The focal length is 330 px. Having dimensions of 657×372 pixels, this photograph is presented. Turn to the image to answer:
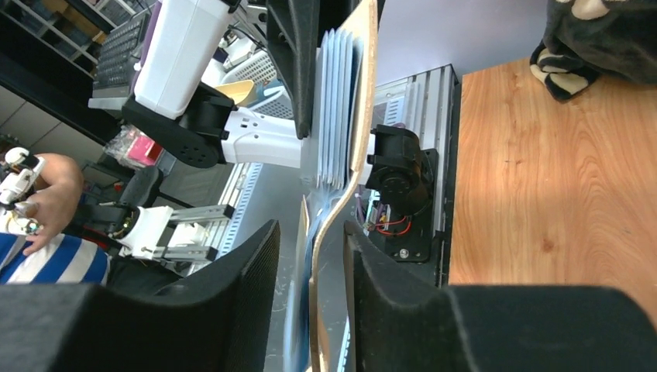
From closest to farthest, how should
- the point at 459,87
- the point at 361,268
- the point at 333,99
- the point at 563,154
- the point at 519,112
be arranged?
the point at 361,268 < the point at 333,99 < the point at 563,154 < the point at 519,112 < the point at 459,87

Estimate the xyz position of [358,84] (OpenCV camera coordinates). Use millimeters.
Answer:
(12, -35, 117)

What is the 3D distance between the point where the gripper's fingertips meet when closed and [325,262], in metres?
0.44

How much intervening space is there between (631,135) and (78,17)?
16.027ft

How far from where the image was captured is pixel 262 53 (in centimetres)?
97.8

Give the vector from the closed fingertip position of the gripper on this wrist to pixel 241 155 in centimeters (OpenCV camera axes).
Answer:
(-10.3, -5.7, 28.5)

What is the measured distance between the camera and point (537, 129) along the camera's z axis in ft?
1.58

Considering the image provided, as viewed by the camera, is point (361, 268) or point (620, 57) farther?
point (620, 57)

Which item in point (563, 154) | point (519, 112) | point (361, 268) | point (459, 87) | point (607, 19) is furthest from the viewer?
point (459, 87)

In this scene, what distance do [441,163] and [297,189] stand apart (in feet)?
1.02

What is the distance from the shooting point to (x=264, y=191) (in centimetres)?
78.9

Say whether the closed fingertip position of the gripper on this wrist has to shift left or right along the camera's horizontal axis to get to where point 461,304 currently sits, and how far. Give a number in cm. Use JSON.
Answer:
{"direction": "right", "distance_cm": 2.0}

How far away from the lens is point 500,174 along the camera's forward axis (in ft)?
1.57

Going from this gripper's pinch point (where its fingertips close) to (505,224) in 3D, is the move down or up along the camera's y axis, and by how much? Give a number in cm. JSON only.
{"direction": "down", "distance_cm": 3.4}

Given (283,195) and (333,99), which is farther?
(283,195)

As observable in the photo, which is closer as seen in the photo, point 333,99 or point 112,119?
point 333,99

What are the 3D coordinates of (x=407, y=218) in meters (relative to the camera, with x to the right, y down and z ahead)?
(0.126, 0.052, 0.512)

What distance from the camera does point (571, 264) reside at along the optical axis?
374 mm

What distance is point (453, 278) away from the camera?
44.0cm

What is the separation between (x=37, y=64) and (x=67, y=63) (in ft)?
1.16

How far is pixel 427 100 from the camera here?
0.65 m

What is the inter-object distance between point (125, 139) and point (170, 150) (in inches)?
138.68

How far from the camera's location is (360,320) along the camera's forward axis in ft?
0.30

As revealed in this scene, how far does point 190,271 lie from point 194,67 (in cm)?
58.7

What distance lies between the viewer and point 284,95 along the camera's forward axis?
792mm

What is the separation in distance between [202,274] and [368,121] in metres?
0.07

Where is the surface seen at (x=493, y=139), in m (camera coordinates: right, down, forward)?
(0.262, -0.070, 0.517)
